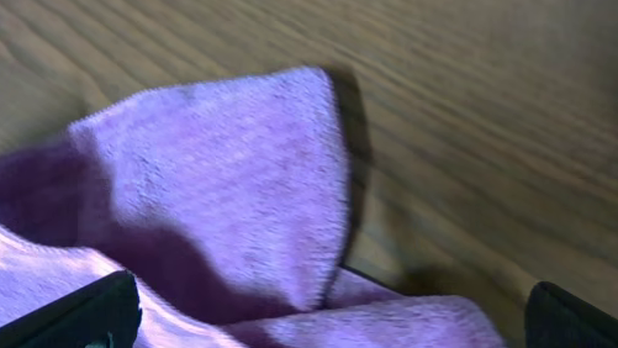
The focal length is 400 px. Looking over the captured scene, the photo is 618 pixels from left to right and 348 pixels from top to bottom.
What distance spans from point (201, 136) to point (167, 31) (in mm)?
74

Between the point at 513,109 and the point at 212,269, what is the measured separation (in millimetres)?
169

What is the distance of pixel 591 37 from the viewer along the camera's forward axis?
0.622 feet

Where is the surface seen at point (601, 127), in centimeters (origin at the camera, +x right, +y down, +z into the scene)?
(14.1, -2.2, 18.3)

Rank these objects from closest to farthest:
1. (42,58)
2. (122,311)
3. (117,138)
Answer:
(122,311)
(117,138)
(42,58)

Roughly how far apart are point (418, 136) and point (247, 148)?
0.087 m

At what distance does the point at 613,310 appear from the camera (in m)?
0.173

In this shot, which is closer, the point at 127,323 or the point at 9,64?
the point at 127,323

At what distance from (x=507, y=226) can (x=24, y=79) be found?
0.946ft

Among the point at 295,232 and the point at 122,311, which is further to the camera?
the point at 295,232

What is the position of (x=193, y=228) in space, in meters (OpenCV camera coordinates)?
(-0.058, 0.028, 0.207)

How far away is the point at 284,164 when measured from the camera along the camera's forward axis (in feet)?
0.651

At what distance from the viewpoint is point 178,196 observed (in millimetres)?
211

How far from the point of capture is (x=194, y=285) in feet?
0.665

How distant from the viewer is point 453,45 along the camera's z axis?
7.97 inches

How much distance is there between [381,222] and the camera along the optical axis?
0.198 metres

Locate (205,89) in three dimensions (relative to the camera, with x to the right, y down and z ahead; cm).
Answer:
(-5.5, -4.5, 21.5)

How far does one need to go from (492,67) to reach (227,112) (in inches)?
5.44

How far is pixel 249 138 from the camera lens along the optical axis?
0.204 m

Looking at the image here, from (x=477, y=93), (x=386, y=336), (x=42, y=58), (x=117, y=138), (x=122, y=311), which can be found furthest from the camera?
(x=42, y=58)

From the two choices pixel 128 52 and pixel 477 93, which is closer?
pixel 477 93

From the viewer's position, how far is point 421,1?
0.684 feet

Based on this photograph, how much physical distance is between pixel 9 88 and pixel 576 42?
1.063 feet
